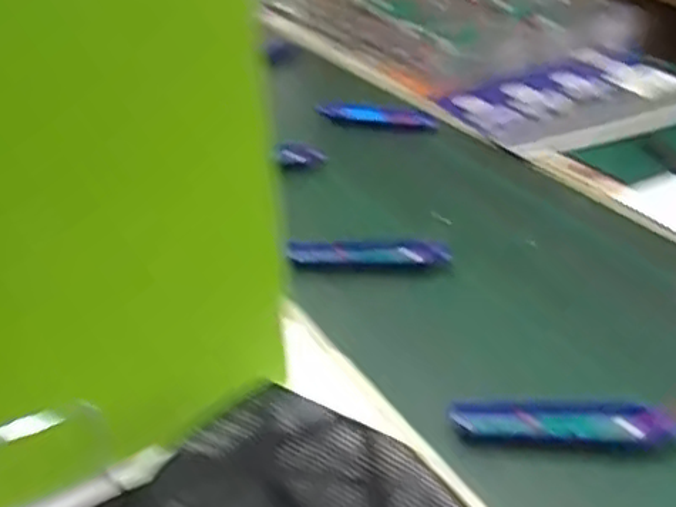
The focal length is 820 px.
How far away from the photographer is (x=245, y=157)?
0.701 metres

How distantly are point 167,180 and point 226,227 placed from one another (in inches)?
3.86

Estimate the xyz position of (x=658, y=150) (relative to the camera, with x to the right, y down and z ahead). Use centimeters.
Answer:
(46.7, -15.1, 120.7)

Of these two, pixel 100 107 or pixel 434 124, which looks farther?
pixel 434 124

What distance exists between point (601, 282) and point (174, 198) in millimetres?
528

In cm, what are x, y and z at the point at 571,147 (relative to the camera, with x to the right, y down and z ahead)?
(32.7, -14.9, 115.7)

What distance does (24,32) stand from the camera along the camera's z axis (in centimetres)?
40.9

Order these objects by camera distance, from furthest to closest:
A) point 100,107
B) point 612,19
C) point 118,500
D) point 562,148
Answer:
point 612,19 > point 562,148 > point 118,500 > point 100,107

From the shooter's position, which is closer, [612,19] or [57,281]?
[57,281]

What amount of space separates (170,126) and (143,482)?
0.879 ft

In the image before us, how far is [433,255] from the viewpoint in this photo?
0.880 metres

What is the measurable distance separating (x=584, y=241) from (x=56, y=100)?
0.670m

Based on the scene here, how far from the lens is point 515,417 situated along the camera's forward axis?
26.48 inches

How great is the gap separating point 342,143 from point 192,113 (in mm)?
563

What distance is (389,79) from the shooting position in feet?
4.763

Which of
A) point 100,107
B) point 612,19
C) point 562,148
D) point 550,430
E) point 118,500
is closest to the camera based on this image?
point 100,107

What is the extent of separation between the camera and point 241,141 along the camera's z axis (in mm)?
687

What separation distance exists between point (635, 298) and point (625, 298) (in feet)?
0.035

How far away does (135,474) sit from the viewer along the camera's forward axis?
610 mm

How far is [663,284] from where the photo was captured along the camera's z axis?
3.065 ft

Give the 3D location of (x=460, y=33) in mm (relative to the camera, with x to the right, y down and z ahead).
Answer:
(241, -433, 1617)

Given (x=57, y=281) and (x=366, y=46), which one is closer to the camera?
(x=57, y=281)

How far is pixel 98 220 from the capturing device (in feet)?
2.026
